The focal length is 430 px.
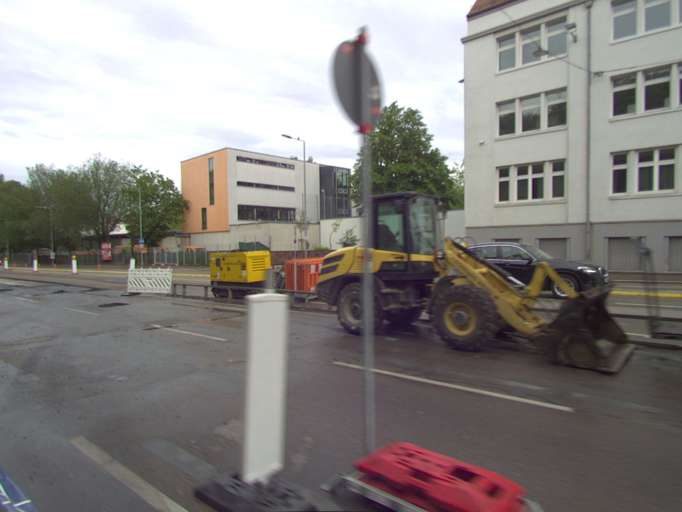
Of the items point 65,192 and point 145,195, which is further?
point 65,192

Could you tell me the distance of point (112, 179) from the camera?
2557 inches

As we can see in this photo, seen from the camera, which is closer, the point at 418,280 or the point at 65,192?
the point at 418,280

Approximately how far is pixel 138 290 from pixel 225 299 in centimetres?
528

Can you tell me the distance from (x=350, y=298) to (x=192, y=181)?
55.5 m

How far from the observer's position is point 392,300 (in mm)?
7985

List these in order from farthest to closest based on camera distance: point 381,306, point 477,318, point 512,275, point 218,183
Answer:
1. point 218,183
2. point 381,306
3. point 512,275
4. point 477,318

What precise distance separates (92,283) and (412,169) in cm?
3193

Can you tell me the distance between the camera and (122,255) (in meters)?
61.9

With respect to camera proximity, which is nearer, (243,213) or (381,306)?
(381,306)

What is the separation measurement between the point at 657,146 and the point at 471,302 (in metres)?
20.3

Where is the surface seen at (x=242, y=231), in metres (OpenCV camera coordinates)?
(-11.90, -2.83, 50.83)

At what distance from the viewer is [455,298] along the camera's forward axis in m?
6.74

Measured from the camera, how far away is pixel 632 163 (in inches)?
846

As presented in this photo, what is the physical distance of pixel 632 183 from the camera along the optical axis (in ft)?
70.6

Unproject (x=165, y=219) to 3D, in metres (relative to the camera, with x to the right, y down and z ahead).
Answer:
(-22.89, -4.56, 54.68)

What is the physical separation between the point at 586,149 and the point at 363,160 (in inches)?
941

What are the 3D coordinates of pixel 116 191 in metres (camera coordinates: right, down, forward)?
(-35.06, -9.73, 65.16)

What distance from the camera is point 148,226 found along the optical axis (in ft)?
181

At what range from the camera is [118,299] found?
50.2ft

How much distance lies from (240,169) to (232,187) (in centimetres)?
265

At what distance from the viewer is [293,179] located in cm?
6059

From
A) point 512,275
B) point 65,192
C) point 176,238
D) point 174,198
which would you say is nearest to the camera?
point 512,275
